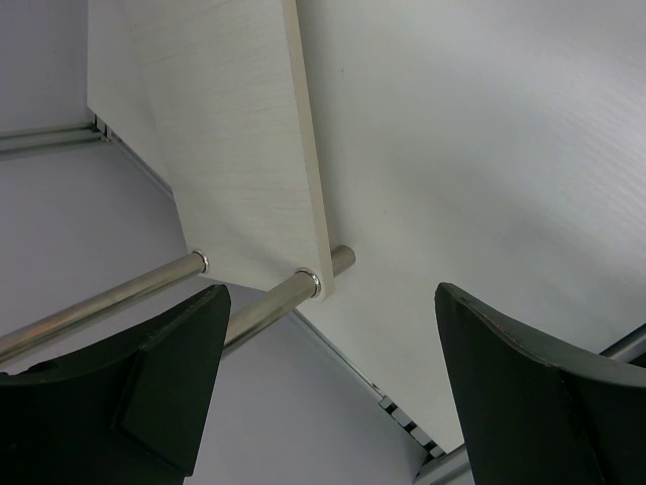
Q1. For the log: distance between the point at (x=133, y=153) and the point at (x=136, y=314) in centimetres? Format: JSON
A1. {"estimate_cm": 27.4}

Q2. For the log: distance between the point at (x=342, y=125) and the point at (x=597, y=142) in centimetres? Format: JSON
A2. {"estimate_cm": 19.8}

Q3. For the log: distance between the point at (x=191, y=177) and the point at (x=132, y=157) in centimetres? Format: JSON
A3. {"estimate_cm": 28.0}

Q4. Tell me the distance from the viewpoint to the point at (x=133, y=153). Report lengths in centimetres. Format: JSON
A4. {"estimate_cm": 61.2}

Q5. closer one? the point at (x=342, y=125) / the point at (x=597, y=142)
Format: JSON
A5. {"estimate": "point at (x=597, y=142)"}

Q6. The point at (x=136, y=314) vs the point at (x=191, y=177): is the first one nearer the camera? Format: JSON
A6. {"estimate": false}

